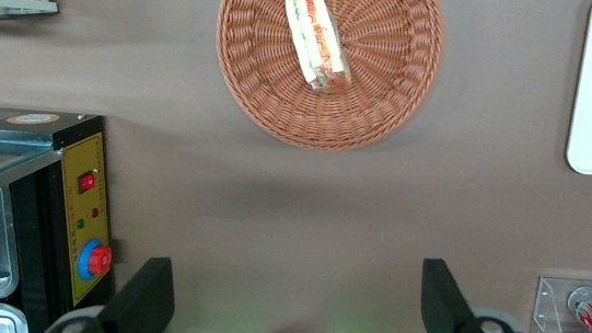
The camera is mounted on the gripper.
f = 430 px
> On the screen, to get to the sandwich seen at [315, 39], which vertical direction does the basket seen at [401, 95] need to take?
Up
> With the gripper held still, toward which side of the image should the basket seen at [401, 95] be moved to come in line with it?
Left
